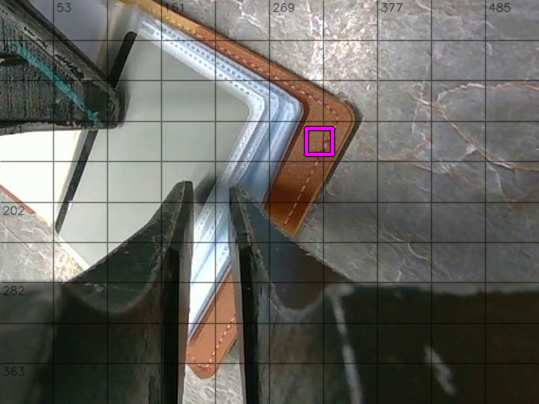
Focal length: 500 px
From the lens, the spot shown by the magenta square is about 139 millimeters away.
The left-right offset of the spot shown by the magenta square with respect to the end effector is 31 millimeters right.
